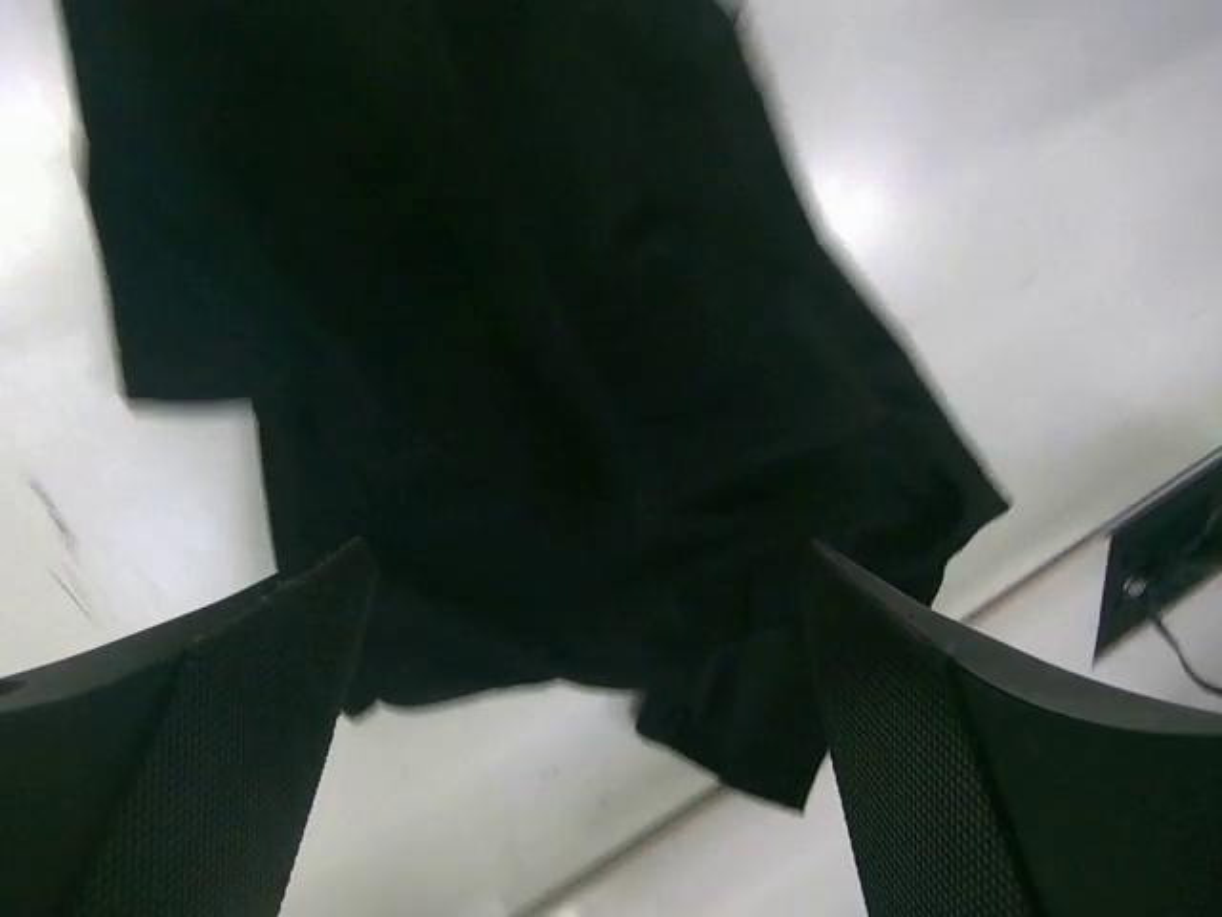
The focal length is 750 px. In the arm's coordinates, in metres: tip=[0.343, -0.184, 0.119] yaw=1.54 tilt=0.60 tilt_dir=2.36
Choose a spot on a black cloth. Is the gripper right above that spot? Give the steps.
Black cloth: at (537, 323)
Spot straight below the gripper: (459, 389)
Error right in the picture: about 0.026 m
Error up in the picture: about 0.018 m
Picture right, in the arm's axes = (cos(yaw), sin(yaw)) = (cos(1.54), sin(1.54)) = (0.031, 1.000)
Picture up, in the arm's axes = (-sin(yaw), cos(yaw)) = (-1.000, 0.031)
Move = error right * picture right + error up * picture up = 0.026 * (0.031, 1.000) + 0.018 * (-1.000, 0.031) = (-0.017, 0.027) m
Target = tip + move = (0.343, -0.184) + (-0.017, 0.027) = (0.326, -0.157) m
Length of the move = sqrt((-0.017)^2 + 0.027^2) = 0.032 m
Lined up (within 0.02 m)? 0.032 >= 0.02, so no
